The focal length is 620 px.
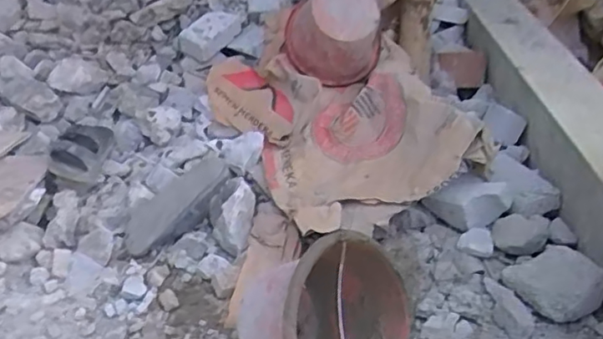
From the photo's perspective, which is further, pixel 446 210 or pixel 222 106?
pixel 222 106

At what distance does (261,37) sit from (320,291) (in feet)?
3.768

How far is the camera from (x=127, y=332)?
104.3 centimetres

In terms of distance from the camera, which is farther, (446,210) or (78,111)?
(78,111)

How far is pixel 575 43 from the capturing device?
2.313 metres

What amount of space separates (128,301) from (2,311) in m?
0.224

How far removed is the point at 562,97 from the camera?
1.520m

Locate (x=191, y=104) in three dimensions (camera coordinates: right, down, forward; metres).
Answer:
(-0.297, -0.175, 1.666)

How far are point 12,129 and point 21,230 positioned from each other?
370 mm

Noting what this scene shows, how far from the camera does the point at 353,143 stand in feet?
4.676

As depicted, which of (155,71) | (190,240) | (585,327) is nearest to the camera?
(585,327)

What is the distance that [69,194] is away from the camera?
4.265 ft

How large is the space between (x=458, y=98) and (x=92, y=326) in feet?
4.140

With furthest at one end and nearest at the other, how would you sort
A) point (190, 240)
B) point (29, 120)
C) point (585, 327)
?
1. point (29, 120)
2. point (190, 240)
3. point (585, 327)

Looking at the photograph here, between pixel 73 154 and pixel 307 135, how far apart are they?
0.527 metres

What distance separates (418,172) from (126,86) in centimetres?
86.3

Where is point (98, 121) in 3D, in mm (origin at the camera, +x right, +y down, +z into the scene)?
(-528, -125, 1606)

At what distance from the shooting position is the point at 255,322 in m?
0.826

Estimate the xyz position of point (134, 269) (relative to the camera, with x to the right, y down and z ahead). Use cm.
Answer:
(-32.1, 19.2, 118.5)

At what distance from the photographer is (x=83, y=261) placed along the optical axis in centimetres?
118.9

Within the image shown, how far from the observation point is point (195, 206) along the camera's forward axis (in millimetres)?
1219

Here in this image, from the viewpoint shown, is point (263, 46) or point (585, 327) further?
point (263, 46)

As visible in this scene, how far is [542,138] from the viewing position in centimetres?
146.7
